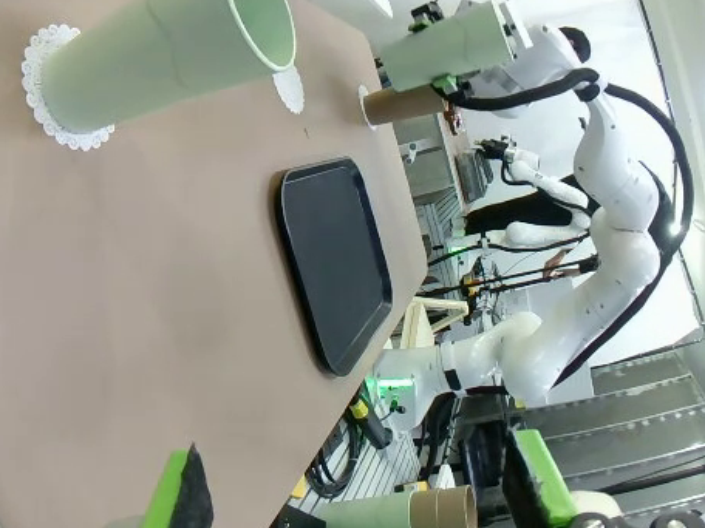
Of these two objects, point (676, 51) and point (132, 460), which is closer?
point (132, 460)

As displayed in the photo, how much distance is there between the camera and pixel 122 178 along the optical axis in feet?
1.297

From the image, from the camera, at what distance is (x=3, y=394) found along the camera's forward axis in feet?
0.839

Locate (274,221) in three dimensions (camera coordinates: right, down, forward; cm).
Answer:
(-9.1, -5.0, 65.0)

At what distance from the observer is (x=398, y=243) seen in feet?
3.920

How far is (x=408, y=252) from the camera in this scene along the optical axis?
125.7 cm

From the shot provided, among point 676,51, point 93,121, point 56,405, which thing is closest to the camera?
point 56,405

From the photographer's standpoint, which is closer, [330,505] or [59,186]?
[59,186]

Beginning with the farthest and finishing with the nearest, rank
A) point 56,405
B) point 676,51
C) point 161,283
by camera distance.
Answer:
point 676,51
point 161,283
point 56,405

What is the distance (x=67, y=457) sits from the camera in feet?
0.937

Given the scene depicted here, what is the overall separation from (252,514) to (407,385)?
0.634m

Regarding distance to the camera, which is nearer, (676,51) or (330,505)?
(330,505)

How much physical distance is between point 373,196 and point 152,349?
75.4cm

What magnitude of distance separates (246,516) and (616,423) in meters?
3.735

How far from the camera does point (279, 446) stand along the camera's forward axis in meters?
0.529

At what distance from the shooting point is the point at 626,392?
145.92 inches

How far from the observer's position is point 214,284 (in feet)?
1.611

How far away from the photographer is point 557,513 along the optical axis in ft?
0.338

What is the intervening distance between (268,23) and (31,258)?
0.206 meters

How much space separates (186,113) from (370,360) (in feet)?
1.605

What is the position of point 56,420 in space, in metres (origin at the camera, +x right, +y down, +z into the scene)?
(-0.172, 0.091, 0.286)

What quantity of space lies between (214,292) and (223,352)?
0.177 feet

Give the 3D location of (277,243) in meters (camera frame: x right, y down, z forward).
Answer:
(-0.086, -0.024, 0.642)
